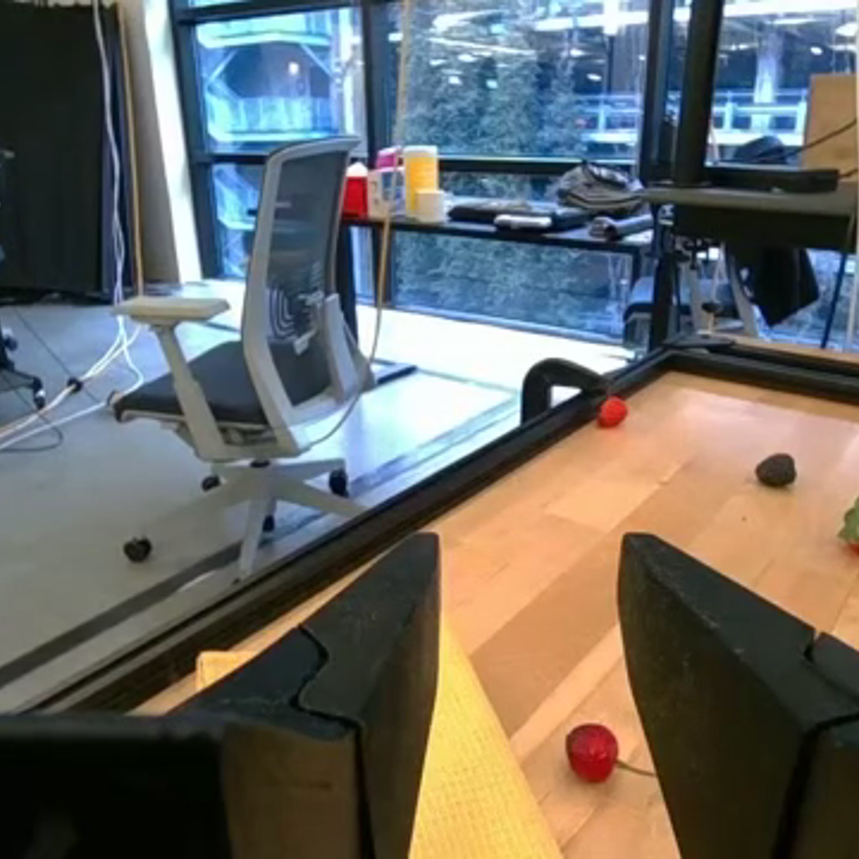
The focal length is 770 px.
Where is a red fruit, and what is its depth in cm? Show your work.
Pixel: (590, 752)
Opposite edges: (591, 724), (591, 783)
Span in the image = 783 - 724 = 59 px
Physical span: about 2.3 cm
Depth = focal length * physical span / span in the image = 770 * 2.3 / 59 = 30.0 cm
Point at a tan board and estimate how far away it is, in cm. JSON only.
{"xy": [478, 764], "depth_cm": 30.1}
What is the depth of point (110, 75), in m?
3.830
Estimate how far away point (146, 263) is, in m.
4.451
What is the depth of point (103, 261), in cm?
396.6
